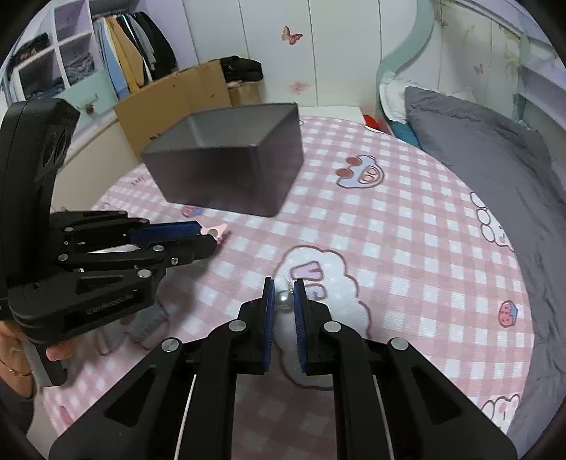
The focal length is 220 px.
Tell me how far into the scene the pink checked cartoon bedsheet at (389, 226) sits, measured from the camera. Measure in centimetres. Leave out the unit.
15.8
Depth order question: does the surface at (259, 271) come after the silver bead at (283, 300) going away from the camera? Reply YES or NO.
YES.
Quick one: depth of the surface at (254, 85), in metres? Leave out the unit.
1.100
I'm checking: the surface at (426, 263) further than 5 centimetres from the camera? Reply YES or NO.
YES.
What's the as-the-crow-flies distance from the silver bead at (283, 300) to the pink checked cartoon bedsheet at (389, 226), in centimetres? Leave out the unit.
9.9
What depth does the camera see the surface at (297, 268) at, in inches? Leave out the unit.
5.8
